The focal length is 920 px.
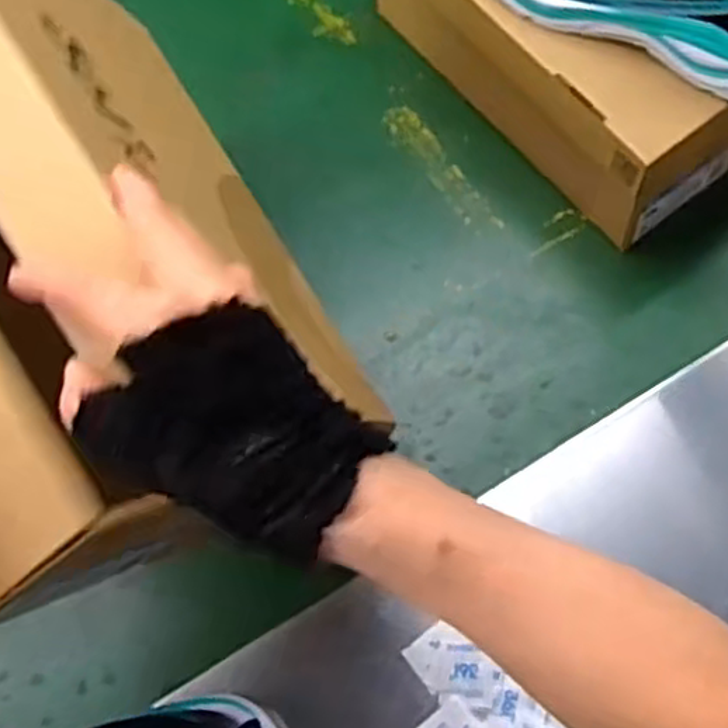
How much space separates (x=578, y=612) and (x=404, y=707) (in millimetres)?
288

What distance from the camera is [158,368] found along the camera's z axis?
0.981ft

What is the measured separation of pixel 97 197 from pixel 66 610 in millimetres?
350

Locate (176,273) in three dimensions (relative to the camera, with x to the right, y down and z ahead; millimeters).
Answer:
(-61, -29, 320)

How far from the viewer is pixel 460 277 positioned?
70.2 centimetres

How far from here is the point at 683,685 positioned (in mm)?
298

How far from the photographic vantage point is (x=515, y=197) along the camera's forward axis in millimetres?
730

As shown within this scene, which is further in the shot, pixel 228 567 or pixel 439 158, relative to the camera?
pixel 439 158

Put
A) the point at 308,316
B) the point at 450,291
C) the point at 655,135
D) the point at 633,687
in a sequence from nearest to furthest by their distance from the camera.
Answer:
the point at 633,687
the point at 308,316
the point at 655,135
the point at 450,291

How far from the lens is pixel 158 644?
0.61m

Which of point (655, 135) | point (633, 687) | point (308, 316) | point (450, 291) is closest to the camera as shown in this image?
point (633, 687)

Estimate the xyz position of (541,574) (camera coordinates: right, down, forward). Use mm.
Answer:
(62, 73, 309)

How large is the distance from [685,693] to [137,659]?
41.3 cm

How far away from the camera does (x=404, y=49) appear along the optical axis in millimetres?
803

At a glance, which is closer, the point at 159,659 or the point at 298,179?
the point at 159,659

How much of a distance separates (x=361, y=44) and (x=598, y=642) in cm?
62.6

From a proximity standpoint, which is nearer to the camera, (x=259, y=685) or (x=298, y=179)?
(x=259, y=685)

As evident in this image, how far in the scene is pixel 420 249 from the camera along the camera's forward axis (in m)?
0.71

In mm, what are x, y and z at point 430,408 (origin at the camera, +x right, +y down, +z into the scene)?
(51, 34, 669)

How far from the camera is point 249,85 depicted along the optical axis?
78.4 centimetres

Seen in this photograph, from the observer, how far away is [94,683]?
1.995ft

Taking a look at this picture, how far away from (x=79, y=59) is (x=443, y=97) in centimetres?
38.9
